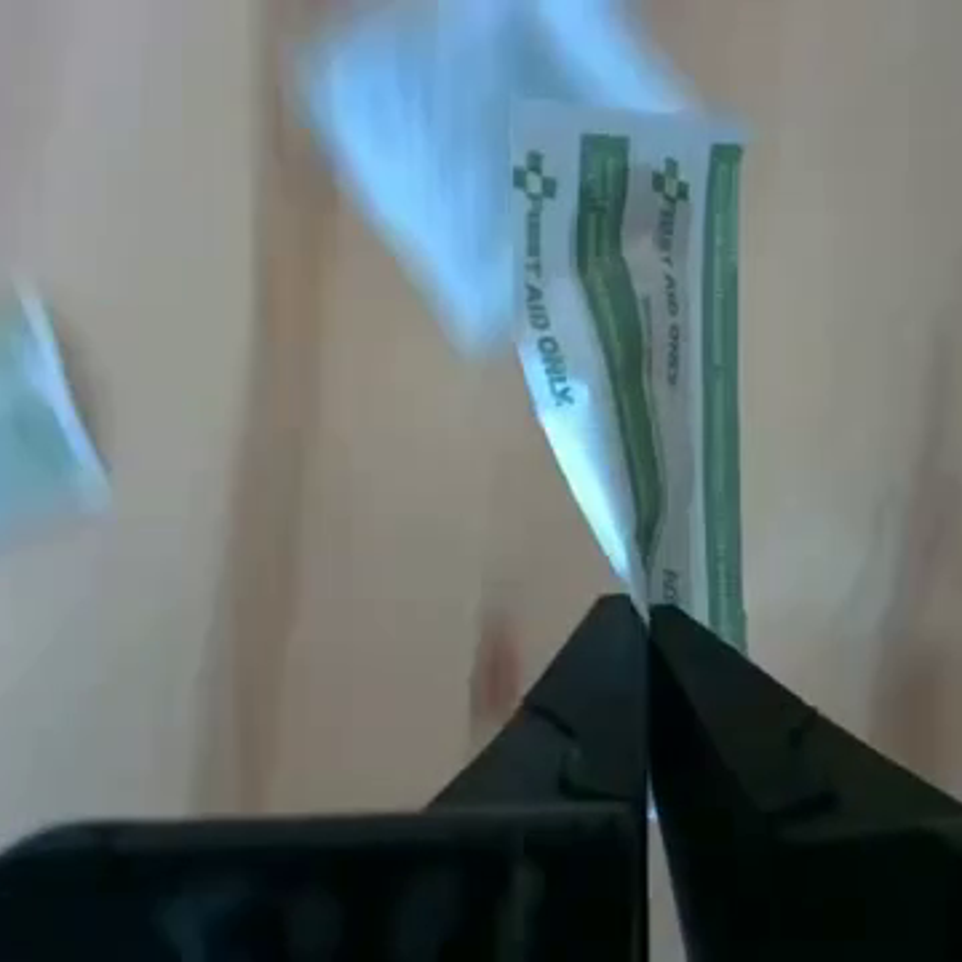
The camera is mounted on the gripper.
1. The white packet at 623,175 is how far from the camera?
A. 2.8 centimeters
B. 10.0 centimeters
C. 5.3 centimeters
B
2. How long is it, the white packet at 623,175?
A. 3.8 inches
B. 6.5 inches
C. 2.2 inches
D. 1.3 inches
C
